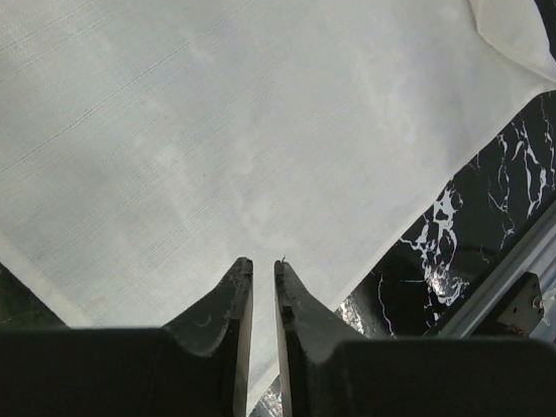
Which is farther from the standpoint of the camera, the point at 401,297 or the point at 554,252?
the point at 554,252

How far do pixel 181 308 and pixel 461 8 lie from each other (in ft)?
1.01

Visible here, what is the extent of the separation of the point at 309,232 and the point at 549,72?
1.042 ft

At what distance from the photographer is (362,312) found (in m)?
0.31

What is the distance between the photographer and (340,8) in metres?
0.25

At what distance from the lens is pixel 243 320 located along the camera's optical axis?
4.14 inches

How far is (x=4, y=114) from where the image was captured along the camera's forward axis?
17.0cm

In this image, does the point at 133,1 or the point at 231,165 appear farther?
the point at 231,165

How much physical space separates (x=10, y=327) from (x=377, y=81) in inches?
10.49

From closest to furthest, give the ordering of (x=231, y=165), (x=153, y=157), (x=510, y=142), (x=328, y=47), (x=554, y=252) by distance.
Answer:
(x=153, y=157), (x=231, y=165), (x=328, y=47), (x=510, y=142), (x=554, y=252)

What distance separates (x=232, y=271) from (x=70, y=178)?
0.359 ft

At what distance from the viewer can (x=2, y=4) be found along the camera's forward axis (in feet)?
0.54

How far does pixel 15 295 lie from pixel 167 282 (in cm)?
7.3

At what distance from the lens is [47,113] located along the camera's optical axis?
17.8 cm

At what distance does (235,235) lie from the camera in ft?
0.78

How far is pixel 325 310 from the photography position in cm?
9.5

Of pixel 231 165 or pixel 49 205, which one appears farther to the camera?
pixel 231 165

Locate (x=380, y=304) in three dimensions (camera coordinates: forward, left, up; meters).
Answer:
(0.317, -0.083, -0.078)

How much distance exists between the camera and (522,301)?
417 millimetres

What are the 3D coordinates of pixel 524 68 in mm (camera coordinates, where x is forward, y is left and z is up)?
(370, -230, 131)

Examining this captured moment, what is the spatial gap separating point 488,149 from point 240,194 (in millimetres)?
253

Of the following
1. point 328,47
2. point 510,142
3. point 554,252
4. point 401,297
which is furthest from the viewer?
point 554,252

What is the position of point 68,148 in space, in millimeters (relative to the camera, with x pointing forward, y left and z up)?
(185, 100, 28)
